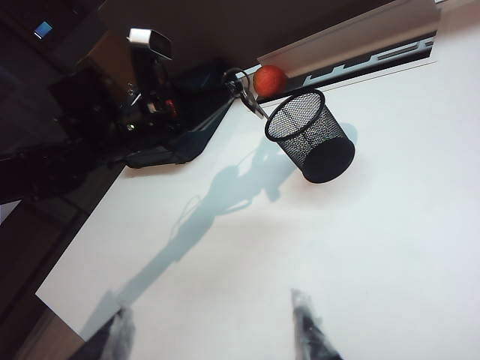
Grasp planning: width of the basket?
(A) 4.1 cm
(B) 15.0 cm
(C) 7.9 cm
C
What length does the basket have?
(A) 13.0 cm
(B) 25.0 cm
A
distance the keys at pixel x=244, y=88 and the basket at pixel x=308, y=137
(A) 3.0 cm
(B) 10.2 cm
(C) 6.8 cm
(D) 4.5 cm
B
